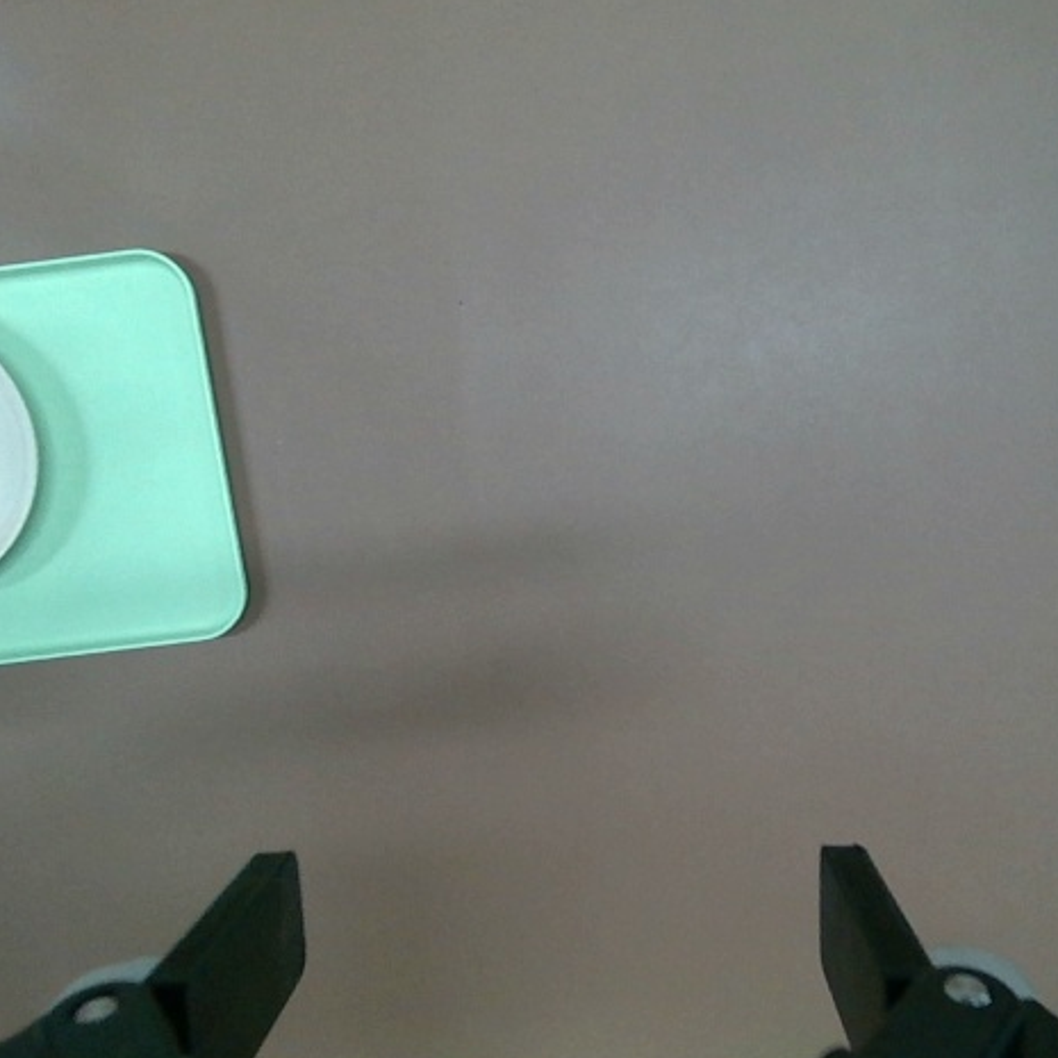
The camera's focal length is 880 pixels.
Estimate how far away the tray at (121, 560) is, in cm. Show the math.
Actual size ≈ 26.6 cm
Edges: (21, 265), (69, 654)
Size in the image = sqrt((69 - 21)^2 + (654 - 265)^2) = 392 px
Distance = focal length * actual size / size in the image = 880 * 26.6 / 392 = 59.7 cm
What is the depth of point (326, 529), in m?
0.61
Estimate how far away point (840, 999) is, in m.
0.14
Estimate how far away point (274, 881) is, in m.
0.14
